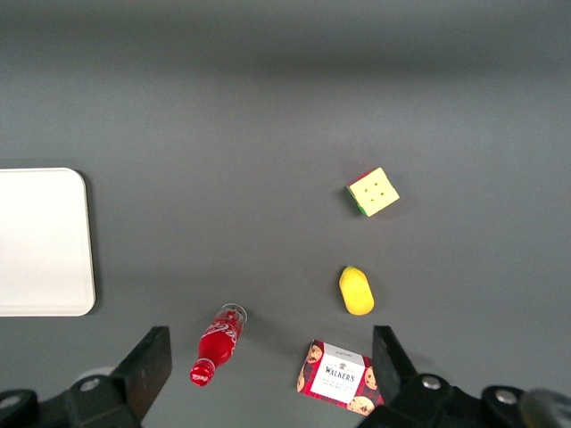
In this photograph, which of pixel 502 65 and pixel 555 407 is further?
pixel 502 65

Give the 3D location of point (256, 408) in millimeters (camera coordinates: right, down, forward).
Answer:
(-62, 362, 636)

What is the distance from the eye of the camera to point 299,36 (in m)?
0.563

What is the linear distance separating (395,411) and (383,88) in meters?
0.566

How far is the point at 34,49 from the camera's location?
0.579 m

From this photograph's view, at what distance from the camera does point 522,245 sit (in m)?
0.587

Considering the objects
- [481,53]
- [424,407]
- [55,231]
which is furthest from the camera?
[55,231]

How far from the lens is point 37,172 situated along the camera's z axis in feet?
1.967

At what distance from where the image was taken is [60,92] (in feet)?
1.919

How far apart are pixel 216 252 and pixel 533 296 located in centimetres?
56.1

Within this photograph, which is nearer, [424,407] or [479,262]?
[424,407]

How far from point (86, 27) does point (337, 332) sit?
680 mm

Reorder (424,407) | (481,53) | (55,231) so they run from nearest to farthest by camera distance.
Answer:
1. (424,407)
2. (481,53)
3. (55,231)

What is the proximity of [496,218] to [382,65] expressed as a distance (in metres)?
0.324

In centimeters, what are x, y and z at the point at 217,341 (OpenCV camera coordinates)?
(-10.5, 18.5, 50.0)

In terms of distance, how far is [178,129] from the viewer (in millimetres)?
585

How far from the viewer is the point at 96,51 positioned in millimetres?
576

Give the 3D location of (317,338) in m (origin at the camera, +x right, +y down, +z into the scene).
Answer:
(0.049, 0.223, 0.616)

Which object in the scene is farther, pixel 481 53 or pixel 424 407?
pixel 481 53

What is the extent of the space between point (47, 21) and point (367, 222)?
2.091ft

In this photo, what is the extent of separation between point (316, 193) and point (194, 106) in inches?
10.03

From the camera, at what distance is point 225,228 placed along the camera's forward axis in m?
0.600

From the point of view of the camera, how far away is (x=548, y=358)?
60.9 cm
